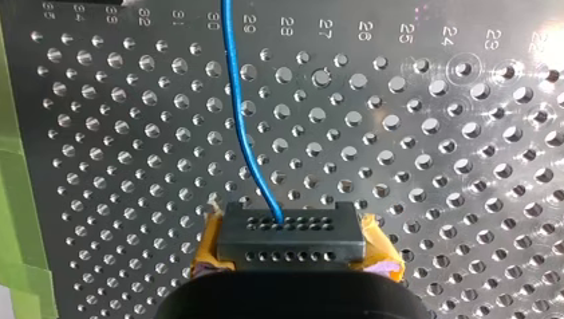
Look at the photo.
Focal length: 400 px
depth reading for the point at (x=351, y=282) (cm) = 7
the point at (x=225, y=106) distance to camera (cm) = 23
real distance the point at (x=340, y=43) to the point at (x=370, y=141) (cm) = 6
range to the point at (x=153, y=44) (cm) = 23
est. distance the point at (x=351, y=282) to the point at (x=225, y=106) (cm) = 17
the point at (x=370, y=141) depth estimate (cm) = 22
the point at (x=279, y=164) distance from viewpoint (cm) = 24
